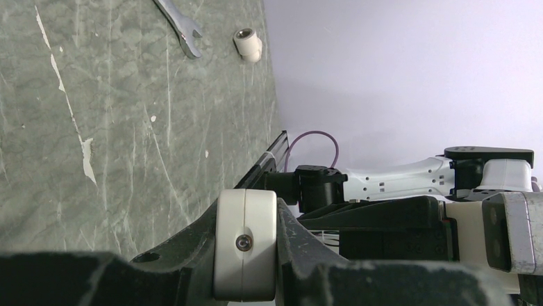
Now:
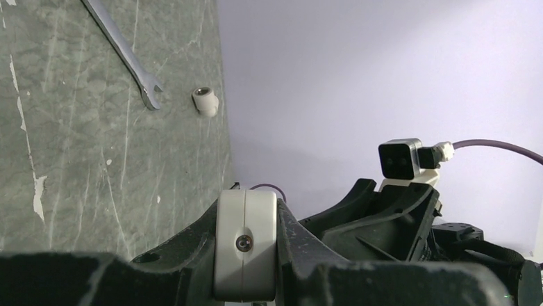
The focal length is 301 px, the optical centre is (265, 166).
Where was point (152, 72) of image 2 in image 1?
[189, 15]
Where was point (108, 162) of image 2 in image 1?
[153, 119]
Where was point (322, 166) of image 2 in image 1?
[376, 110]
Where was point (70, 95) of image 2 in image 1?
[105, 48]
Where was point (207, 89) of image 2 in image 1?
[249, 31]
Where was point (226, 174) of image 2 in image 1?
[272, 123]
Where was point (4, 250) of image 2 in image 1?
[62, 214]
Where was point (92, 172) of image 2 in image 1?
[137, 131]
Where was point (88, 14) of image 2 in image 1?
out of view
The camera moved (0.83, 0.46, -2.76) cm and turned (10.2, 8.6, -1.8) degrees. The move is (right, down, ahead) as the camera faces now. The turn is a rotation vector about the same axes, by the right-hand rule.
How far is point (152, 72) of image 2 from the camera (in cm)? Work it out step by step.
Same point in image 1: (189, 15)
Lens distortion: small
Without the rotation = (189, 15) rotated by (-10.2, -8.6, 1.8) degrees = (150, 69)
Shift in y = 69 - 72 = -3 px, too small to triangulate
Depth: about 39.5 cm
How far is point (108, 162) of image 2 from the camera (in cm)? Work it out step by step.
Same point in image 1: (153, 119)
Lens distortion: small
Without the rotation = (153, 119) rotated by (-10.2, -8.6, 1.8) degrees = (101, 167)
Shift in x = 101 - 108 = -7 px, too small to triangulate
Depth: about 29.2 cm
